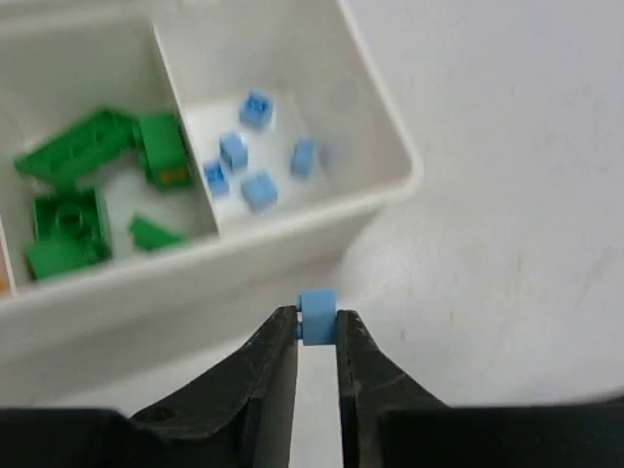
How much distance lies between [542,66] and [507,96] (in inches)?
1.76

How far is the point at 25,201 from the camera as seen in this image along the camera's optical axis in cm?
26.4

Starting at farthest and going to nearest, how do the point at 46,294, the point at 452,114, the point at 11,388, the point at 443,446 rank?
the point at 452,114 > the point at 11,388 > the point at 46,294 > the point at 443,446

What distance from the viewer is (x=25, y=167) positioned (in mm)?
265

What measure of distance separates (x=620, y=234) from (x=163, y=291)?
0.971 feet

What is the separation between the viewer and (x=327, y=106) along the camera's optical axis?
0.292 metres

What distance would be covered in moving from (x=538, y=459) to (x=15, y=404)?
286 millimetres

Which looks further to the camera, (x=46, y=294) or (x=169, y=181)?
(x=169, y=181)

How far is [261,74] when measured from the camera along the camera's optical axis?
32.4 cm

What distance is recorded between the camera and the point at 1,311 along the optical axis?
18.2cm

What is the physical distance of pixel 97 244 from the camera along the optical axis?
0.262 meters

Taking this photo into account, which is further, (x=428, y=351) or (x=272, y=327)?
(x=428, y=351)

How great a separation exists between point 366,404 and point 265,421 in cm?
1.7

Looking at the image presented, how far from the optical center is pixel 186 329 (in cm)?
27.9

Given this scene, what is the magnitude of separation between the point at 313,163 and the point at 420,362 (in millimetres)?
136

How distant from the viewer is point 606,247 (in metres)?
0.330

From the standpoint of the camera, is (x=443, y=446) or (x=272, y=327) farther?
(x=272, y=327)

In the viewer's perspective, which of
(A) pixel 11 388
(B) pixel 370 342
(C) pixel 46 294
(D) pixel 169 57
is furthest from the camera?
(D) pixel 169 57

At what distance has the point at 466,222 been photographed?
0.324 metres

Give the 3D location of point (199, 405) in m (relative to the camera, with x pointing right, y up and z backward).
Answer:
(-0.017, -0.026, -0.078)

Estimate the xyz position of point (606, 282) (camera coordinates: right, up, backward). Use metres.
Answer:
(0.192, -0.031, -0.320)

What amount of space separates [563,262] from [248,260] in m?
0.212

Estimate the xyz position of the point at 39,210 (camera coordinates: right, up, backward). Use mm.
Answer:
(-136, 11, -266)
